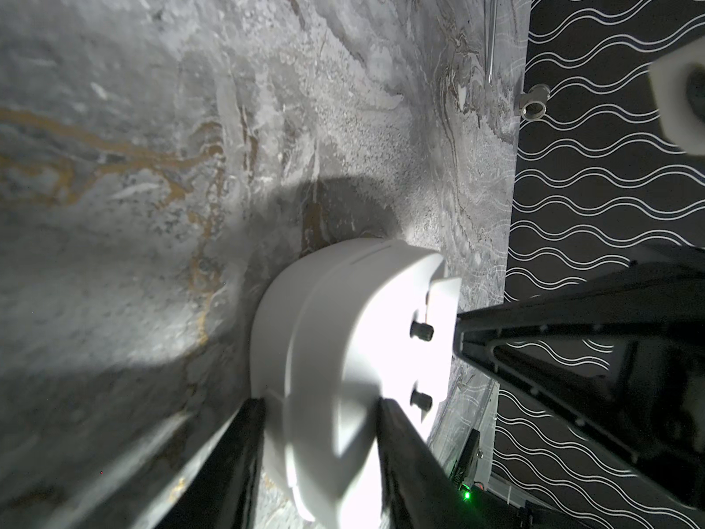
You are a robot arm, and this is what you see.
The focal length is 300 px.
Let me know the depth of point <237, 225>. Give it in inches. 3.3 in
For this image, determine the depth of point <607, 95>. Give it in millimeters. 463 mm
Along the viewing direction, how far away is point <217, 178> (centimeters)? 7.6 cm
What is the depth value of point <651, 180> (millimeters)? 463 mm
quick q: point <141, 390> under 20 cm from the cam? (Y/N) Y
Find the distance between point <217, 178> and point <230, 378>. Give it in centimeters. 5.6 cm
